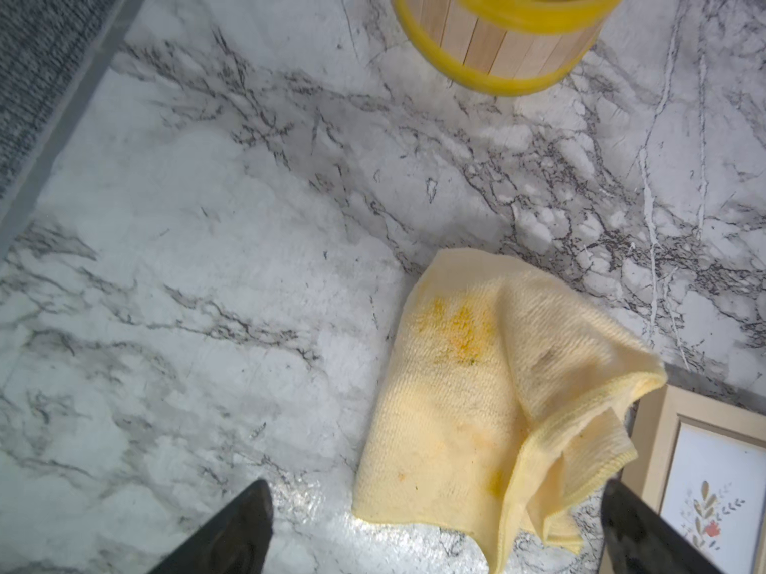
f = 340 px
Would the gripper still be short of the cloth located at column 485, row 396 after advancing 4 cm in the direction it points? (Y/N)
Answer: Y
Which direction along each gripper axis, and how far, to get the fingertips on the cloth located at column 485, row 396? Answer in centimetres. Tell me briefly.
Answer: It's 3.3 cm right, 3.8 cm down and 8.1 cm forward.
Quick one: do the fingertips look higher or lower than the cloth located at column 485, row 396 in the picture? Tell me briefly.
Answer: In the picture, the fingertips appear lower than the cloth located at column 485, row 396.
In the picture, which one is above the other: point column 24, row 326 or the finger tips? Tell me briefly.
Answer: In the picture, point column 24, row 326 is above the finger tips.
